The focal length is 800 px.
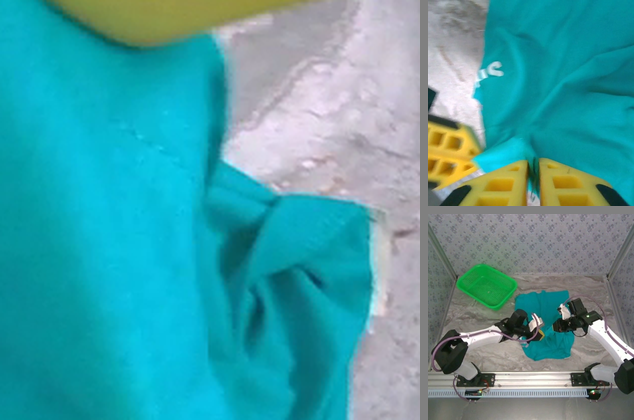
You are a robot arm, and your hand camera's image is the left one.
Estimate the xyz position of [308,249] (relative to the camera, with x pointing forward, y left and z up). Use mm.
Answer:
(258, -31, -13)

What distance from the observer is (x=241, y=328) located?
0.800ft

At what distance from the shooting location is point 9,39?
3.52 inches

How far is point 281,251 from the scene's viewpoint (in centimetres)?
25.4

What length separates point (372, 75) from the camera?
1.161 ft

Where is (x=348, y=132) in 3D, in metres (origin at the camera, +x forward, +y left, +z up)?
(0.329, -0.056, 0.031)

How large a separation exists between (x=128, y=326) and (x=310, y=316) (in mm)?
176

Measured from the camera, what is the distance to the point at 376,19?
1.238ft

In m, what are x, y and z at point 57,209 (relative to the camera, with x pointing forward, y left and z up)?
(0.089, 0.017, 0.000)

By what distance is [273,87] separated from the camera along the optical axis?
1.067 ft

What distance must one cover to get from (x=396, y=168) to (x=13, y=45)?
25.9 centimetres

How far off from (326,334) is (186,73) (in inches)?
6.71

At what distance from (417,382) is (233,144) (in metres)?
0.108

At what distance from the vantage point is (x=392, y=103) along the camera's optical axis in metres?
0.349

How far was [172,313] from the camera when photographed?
0.090 meters

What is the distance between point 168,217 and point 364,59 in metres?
0.283

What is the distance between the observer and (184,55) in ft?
0.323

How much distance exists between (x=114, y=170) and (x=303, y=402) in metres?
0.172
